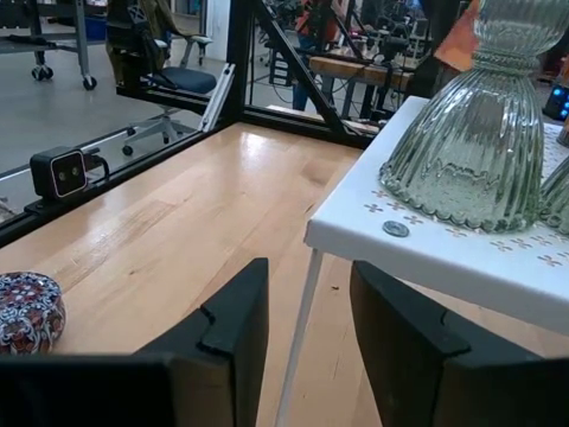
Q: Calculate the distance from the spot at x=496, y=284 to the spot at x=427, y=211. Give it in cm. Answer in JSON.
A: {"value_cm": 4.0}
Q: At what distance from the camera does the spot at x=104, y=131 appear, in cm? Answer in JSON.
A: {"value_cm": 286.9}
Q: The spot at x=93, y=34 vs the spot at x=44, y=222, which is nearer the lens? Answer in JSON.
A: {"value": "spot at x=44, y=222"}
Q: Is the spot at x=427, y=211 in excess of 30 cm from the lens? Answer in JSON.
A: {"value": false}
